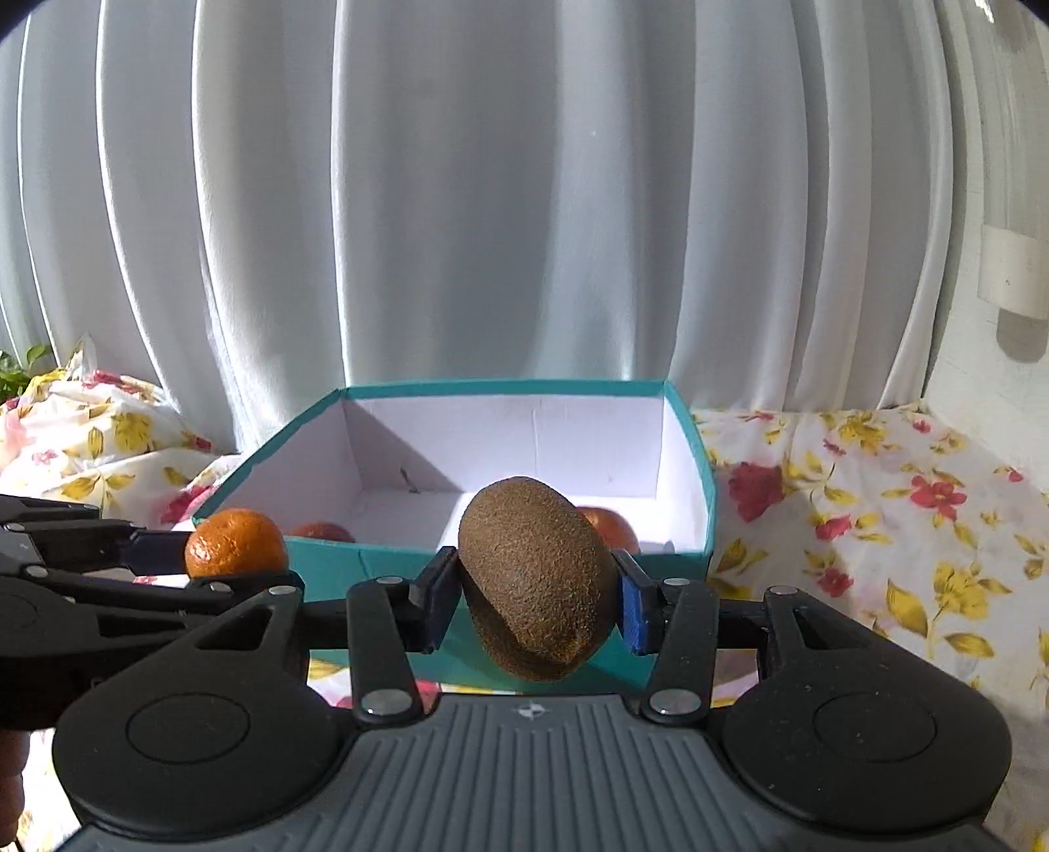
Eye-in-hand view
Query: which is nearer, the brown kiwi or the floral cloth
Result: In the depth comparison of the brown kiwi and the floral cloth, the closer one is the brown kiwi.
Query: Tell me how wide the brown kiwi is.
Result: A grasp on the brown kiwi requires a jaw opening of about 0.040 m.
